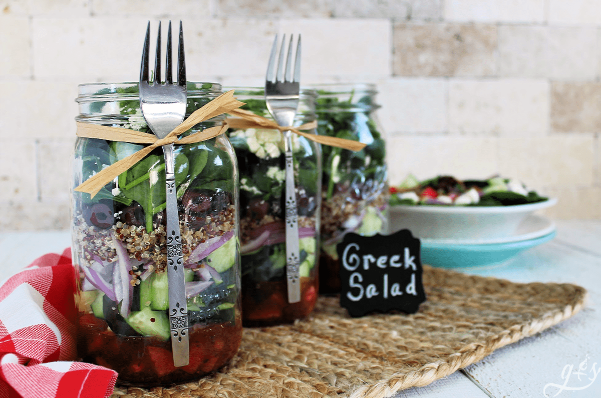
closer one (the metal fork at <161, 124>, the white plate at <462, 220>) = The metal fork
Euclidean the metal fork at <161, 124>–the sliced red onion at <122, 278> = 8.9 centimeters
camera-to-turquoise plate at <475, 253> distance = 66.8 centimeters
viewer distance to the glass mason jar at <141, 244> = 41.5 centimeters
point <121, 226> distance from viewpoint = 41.4 centimeters
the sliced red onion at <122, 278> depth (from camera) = 41.7 centimeters
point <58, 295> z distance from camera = 47.9 centimeters
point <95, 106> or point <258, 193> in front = Point <95, 106>
